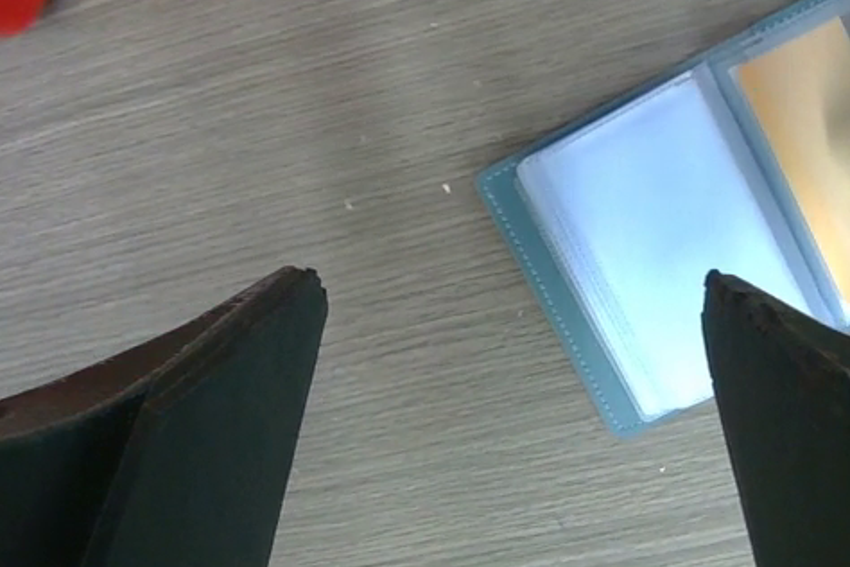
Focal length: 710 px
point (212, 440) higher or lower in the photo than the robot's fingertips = lower
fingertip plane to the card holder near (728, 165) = 2.7 inches
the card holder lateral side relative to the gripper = right
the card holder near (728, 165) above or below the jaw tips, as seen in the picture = above
